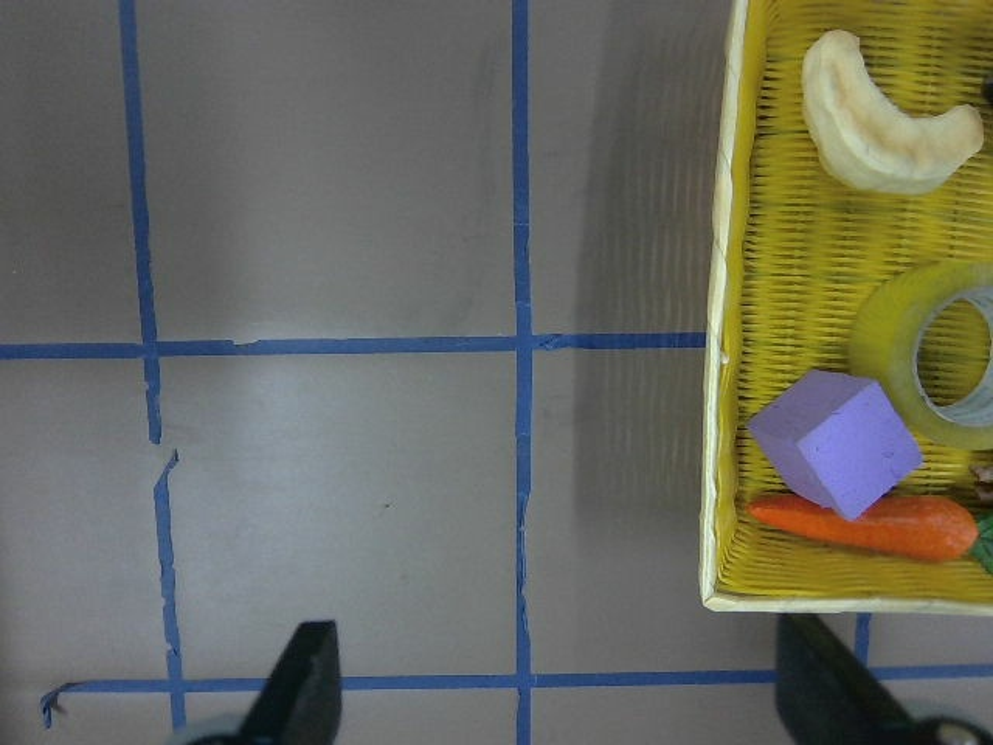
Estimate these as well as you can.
### Move the jaws to point at the tape: how far each way in mm?
Move 219 millimetres right and 63 millimetres up.

### What's the depth of the tape in this frame in mm?
424 millimetres.

